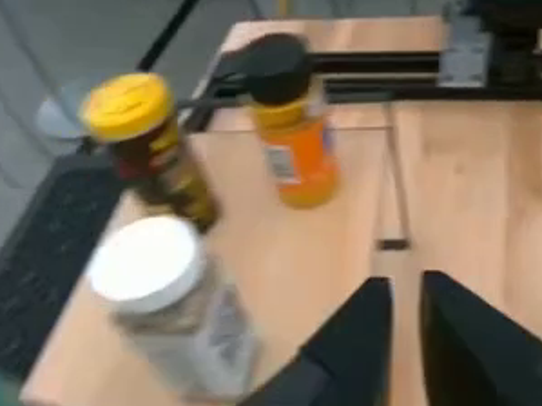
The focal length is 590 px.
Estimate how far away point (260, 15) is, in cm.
235.0
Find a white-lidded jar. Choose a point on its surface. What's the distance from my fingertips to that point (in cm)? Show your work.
Where the fingertips would meet: pixel (410, 304), depth ≈ 11.0 cm
White-lidded jar: pixel (164, 285), depth ≈ 24.4 cm
Ahead = object depth − fingertip depth = 24.4 − 11.0 = 13.4 cm
Right of the fingertips ≈ -9.0 cm
Down from the fingertips ≈ 1.6 cm
Distance = √(ahead² + right² + down²) = √(13.4² + (-9.0)² + 1.6²) = 16.2 cm
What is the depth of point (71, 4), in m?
2.660
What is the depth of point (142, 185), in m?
0.361
